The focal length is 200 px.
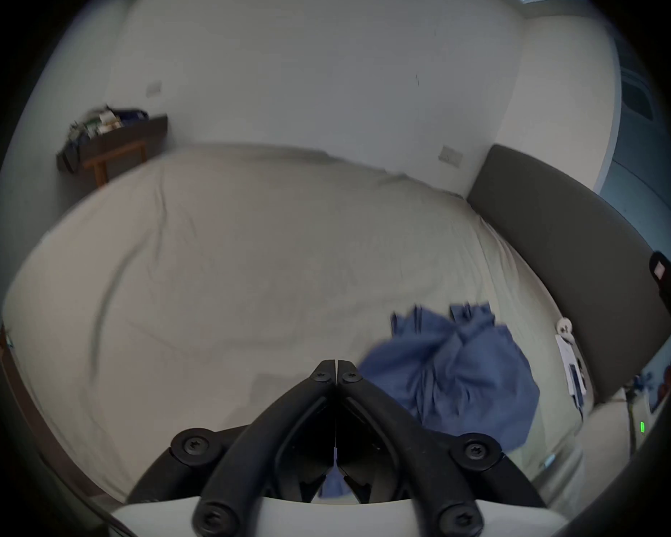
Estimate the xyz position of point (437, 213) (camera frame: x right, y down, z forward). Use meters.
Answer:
(0.435, -0.237, 0.789)

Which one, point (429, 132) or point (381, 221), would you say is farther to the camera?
point (429, 132)

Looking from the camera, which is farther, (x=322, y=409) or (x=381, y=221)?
(x=381, y=221)

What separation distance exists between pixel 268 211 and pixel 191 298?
29.7 centimetres

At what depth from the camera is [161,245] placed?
31.3 cm

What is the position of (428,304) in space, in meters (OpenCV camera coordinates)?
(0.177, 0.068, 0.363)

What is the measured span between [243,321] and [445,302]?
14.55 inches

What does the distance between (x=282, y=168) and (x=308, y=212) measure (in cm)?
38.6

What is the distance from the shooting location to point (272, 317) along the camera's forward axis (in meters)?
0.27

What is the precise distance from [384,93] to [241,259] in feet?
4.03

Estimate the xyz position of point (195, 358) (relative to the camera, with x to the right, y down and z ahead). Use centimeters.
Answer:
(-17.0, 10.8, 19.7)

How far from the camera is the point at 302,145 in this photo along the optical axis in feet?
3.70

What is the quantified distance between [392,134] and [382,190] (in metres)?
0.58

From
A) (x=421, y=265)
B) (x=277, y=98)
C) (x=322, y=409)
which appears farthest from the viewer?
(x=277, y=98)

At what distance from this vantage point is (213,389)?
0.584 ft

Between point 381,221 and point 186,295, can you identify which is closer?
point 186,295

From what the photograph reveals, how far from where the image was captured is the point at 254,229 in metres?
0.41

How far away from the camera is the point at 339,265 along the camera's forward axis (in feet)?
1.26

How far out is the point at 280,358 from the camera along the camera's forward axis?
0.757ft

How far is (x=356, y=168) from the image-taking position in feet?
3.30

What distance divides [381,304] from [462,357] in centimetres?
15.9

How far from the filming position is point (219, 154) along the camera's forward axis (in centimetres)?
81.0

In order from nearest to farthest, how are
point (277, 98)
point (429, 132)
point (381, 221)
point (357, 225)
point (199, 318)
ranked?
1. point (199, 318)
2. point (357, 225)
3. point (381, 221)
4. point (277, 98)
5. point (429, 132)
